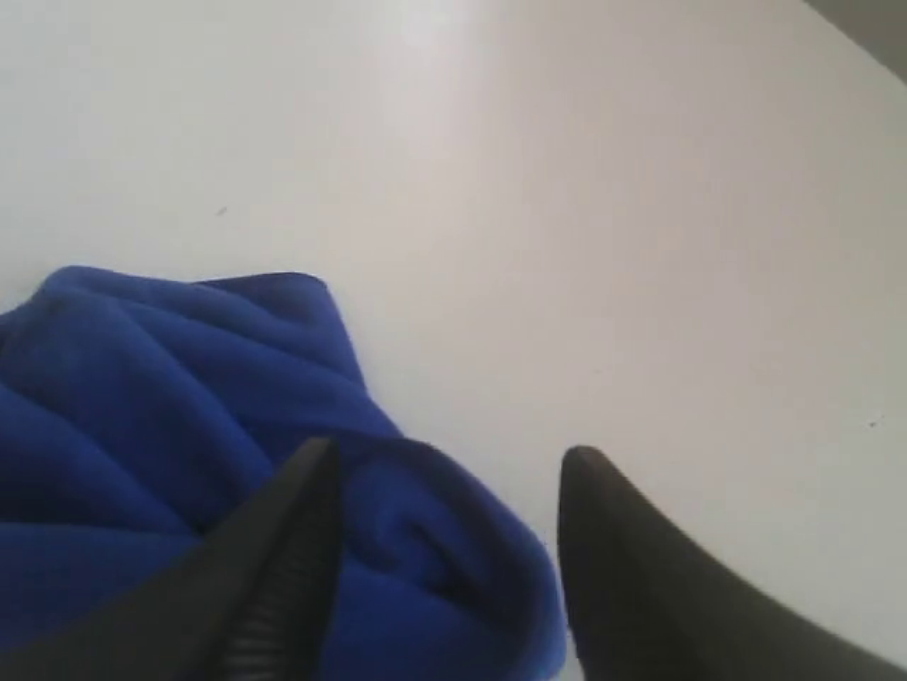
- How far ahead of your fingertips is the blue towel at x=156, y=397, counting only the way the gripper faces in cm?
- Estimated 10.7 cm.
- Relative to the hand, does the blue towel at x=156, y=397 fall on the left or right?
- Left.
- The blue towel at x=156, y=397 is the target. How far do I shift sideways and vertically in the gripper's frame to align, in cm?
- It's 9.6 cm left and 3.7 cm down in the gripper's frame.
